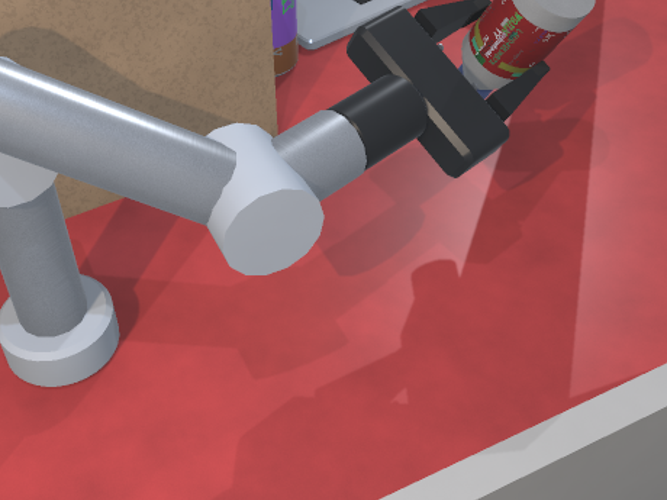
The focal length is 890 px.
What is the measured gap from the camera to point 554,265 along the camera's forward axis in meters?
0.671

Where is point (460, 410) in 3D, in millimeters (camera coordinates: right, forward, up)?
(80, 580, -102)

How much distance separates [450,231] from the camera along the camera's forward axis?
27.48 inches

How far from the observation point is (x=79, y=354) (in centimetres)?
57.3

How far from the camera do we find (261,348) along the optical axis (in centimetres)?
61.5

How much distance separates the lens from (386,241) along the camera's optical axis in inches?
27.16

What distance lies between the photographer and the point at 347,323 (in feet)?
2.070

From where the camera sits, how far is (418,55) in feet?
1.867

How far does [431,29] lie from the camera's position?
58.8 centimetres

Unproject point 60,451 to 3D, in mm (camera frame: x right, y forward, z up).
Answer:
(-172, 555, -127)

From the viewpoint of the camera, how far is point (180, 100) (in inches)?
27.41
